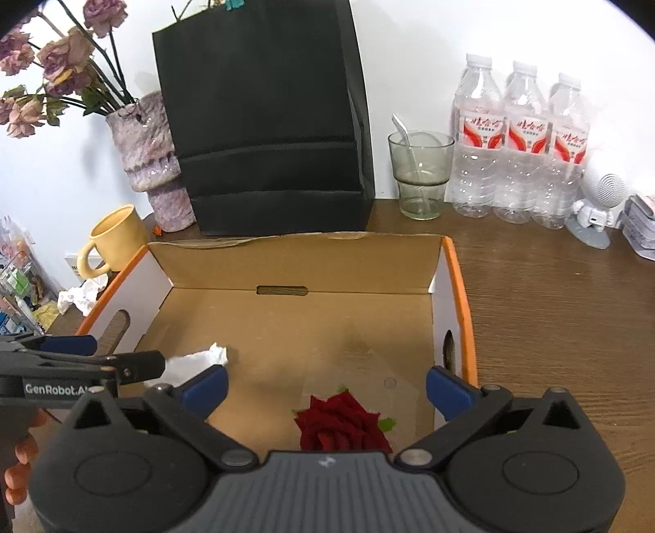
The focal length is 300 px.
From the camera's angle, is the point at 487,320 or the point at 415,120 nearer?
the point at 487,320

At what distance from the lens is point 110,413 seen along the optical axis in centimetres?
6.1

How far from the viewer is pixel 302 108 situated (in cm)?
28.4

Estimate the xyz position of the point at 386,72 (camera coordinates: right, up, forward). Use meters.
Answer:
(0.077, 0.297, 0.321)

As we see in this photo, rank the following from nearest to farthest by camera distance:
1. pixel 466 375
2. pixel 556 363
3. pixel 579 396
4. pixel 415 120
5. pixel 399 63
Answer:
pixel 466 375, pixel 579 396, pixel 556 363, pixel 399 63, pixel 415 120

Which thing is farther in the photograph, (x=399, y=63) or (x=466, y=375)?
(x=399, y=63)

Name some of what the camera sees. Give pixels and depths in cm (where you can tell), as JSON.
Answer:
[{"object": "purple vase", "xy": [149, 160], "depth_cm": 37.0}, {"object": "red rose", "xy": [342, 426], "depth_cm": 16.8}, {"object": "glass", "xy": [420, 172]}, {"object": "yellow mug", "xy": [112, 240], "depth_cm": 38.6}, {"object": "black paper bag", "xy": [266, 118], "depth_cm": 30.4}]

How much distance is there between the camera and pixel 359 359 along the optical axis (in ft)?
0.83

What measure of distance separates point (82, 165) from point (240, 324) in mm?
725

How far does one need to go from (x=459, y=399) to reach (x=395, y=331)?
6.77 inches

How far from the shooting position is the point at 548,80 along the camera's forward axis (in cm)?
24.8

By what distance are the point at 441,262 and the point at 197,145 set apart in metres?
0.34

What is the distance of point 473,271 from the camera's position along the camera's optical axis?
313 mm

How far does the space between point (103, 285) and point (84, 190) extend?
19.37 inches

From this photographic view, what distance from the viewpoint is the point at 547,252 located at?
319mm

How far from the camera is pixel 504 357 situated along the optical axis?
0.23 m

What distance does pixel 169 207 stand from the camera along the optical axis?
1.464ft

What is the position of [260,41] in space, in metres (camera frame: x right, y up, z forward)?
(-0.073, 0.273, 0.237)
